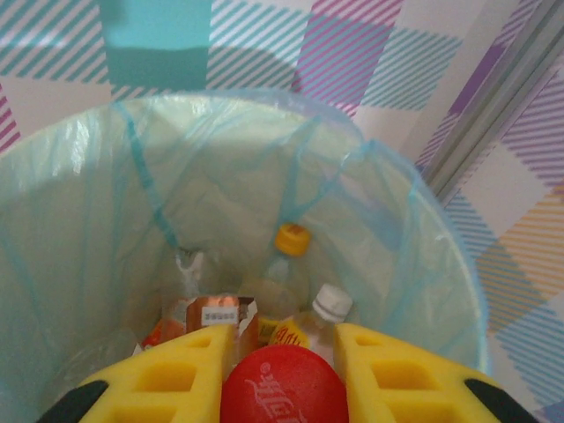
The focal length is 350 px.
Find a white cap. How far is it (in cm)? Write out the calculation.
Location: (331, 304)
Endpoints: (316, 296), (348, 312)
Size in the image = sqrt((348 - 316)**2 + (312 - 296)**2) = 36 px
True size ~ 2.9 cm
Distance = focal length * true size / size in the image = 350 * 2.9 / 36 = 28.2 cm
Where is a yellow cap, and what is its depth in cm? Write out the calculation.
Location: (293, 240)
Endpoints: (276, 234), (307, 244)
Size in the image = sqrt((307 - 276)**2 + (244 - 234)**2) = 33 px
True size ~ 3.0 cm
Distance = focal length * true size / size in the image = 350 * 3.0 / 33 = 31.8 cm
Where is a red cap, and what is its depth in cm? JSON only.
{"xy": [283, 383], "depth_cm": 6.8}
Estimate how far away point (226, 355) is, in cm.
7.5
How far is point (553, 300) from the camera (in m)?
0.375
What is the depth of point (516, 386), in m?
0.416
